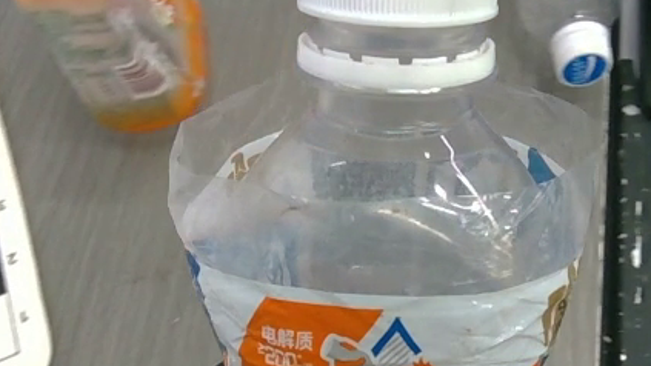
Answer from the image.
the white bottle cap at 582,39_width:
3.1 centimetres
